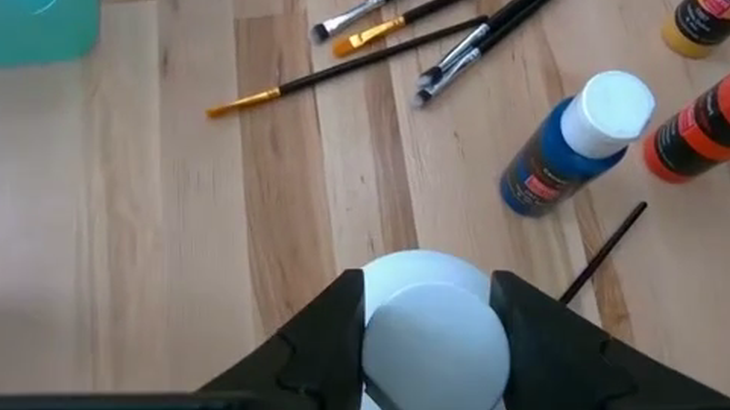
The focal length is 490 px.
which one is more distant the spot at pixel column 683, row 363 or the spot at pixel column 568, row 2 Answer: the spot at pixel column 568, row 2
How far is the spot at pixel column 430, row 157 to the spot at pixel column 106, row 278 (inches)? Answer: 7.2 inches
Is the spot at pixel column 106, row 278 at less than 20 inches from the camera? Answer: yes
